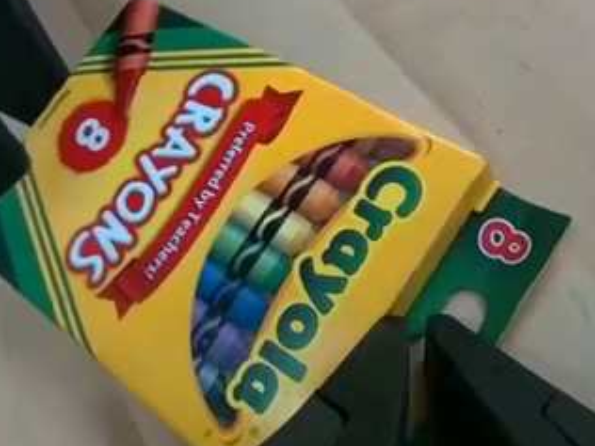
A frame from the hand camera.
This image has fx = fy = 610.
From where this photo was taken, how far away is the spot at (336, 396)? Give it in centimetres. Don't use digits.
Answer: Seven centimetres
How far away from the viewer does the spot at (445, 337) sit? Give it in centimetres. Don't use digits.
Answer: Nine centimetres
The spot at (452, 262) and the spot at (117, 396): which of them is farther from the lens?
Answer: The spot at (117, 396)
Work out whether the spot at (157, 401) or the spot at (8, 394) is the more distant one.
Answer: The spot at (8, 394)
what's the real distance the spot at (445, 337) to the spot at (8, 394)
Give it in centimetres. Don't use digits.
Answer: Ten centimetres
